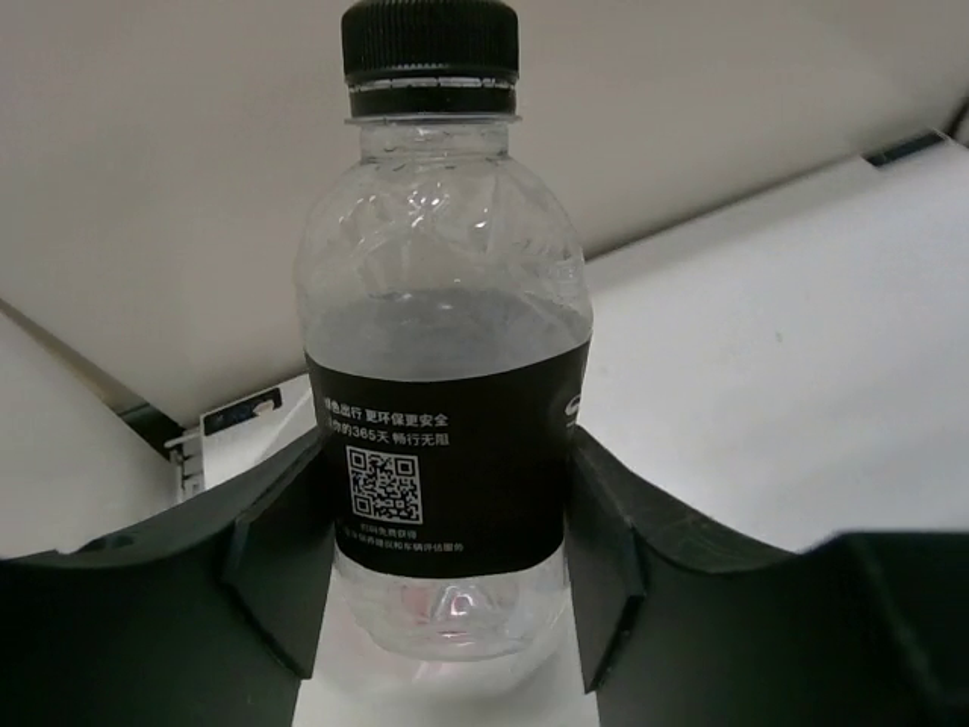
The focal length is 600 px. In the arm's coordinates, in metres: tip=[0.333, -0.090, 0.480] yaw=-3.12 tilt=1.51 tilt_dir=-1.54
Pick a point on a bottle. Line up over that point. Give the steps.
Bottle: at (445, 311)
Where the gripper would land: (451, 436)
Gap right in the image ≈ 0.010 m
Gap up in the image ≈ -0.004 m
Image right, in the arm's axes = (cos(yaw), sin(yaw)) = (cos(-3.12), sin(-3.12)) = (-1.000, -0.022)
Image up, in the arm's axes = (-sin(yaw), cos(yaw)) = (0.022, -1.000)
Move = gap right × image right + gap up × image up = 0.010 × (-1.000, -0.022) + (-0.004) × (0.022, -1.000) = (-0.010, 0.004) m
Target = tip + move = (0.333, -0.090) + (-0.010, 0.004) = (0.323, -0.086) m
Distance to move = √((-0.010)² + 0.004²) = 0.011 m
Lined up to begin with (within 0.02 m)? 0.011 < 0.02, so yes
